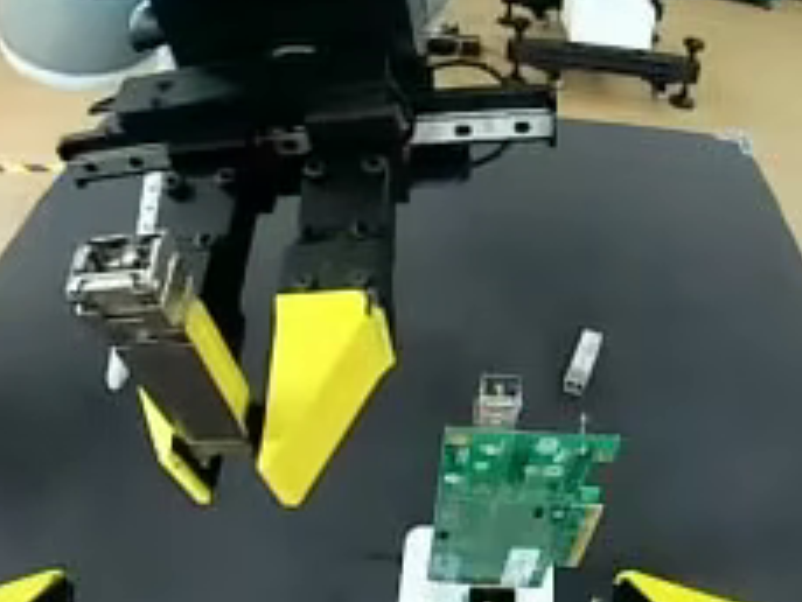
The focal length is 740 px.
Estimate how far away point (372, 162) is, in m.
0.17
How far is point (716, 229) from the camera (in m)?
0.59
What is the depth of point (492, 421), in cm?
25.7
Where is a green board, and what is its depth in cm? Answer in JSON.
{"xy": [523, 498], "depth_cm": 28.7}
